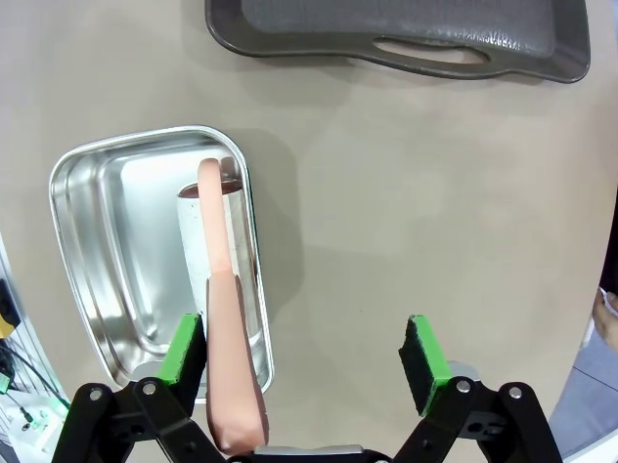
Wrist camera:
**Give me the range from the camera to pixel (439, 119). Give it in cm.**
The depth of pixel (439, 119) is 23.2 cm.

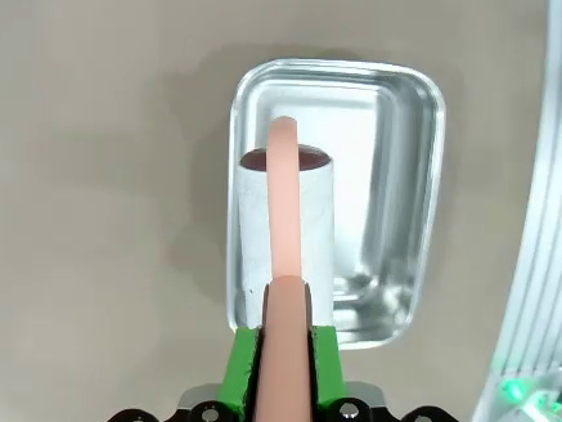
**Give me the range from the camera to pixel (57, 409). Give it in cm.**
The depth of pixel (57, 409) is 35.5 cm.

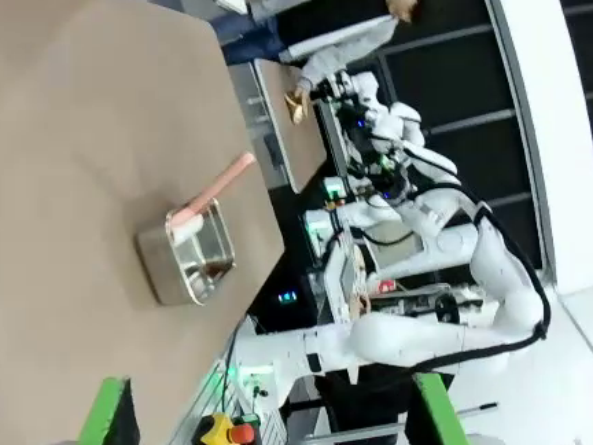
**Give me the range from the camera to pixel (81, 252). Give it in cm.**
The depth of pixel (81, 252) is 49.0 cm.

